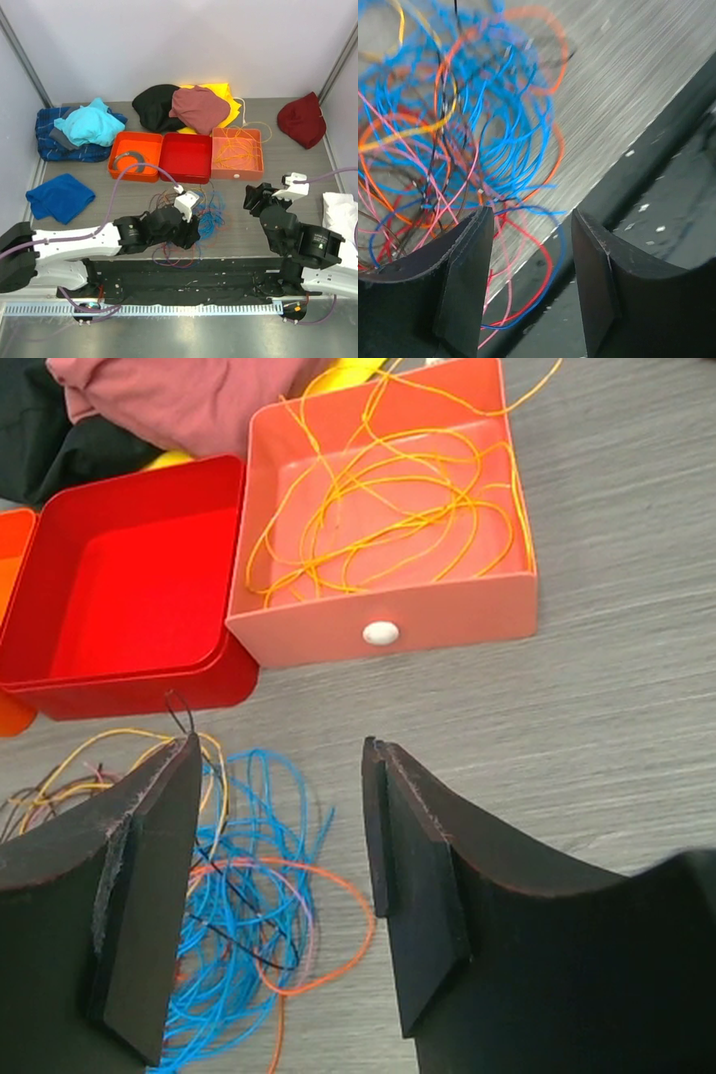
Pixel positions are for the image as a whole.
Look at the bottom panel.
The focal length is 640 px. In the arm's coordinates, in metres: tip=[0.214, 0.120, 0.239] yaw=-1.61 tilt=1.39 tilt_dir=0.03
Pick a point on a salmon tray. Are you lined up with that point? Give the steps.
Salmon tray: pixel (454, 612)
Where the gripper would land, going straight down: (437, 914)
Offset right in the picture ≈ 0.033 m
Offset up in the picture ≈ 0.160 m
Picture right, in the arm's axes = (cos(yaw), sin(yaw)) = (cos(-1.61), sin(-1.61)) = (-0.039, -0.999)
Picture up, in the arm's axes = (-sin(yaw), cos(yaw)) = (0.999, -0.039)
Move = offset right × picture right + offset up × picture up = 0.033 × (-0.039, -0.999) + 0.160 × (0.999, -0.039) = (0.159, -0.039) m
Target = tip + move = (0.214, 0.120) + (0.159, -0.039) = (0.373, 0.081) m
Length of the move = √(0.159² + (-0.039)²) = 0.164 m
Lined up (within 0.02 m)? 0.164 ≥ 0.02, so no
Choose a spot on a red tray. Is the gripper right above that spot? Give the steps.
Red tray: pixel (122, 580)
Where the gripper would land, going straight down: (437, 914)
Offset right in the picture ≈ -0.232 m
Offset up in the picture ≈ 0.275 m
Picture right, in the arm's axes = (cos(yaw), sin(yaw)) = (cos(-1.61), sin(-1.61)) = (-0.039, -0.999)
Picture up, in the arm's axes = (-sin(yaw), cos(yaw)) = (0.999, -0.039)
Move = offset right × picture right + offset up × picture up = -0.232 × (-0.039, -0.999) + 0.275 × (0.999, -0.039) = (0.284, 0.221) m
Target = tip + move = (0.214, 0.120) + (0.284, 0.221) = (0.498, 0.341) m
Length of the move = √(0.284² + 0.221²) = 0.360 m
Lined up (within 0.02 m)? 0.360 ≥ 0.02, so no
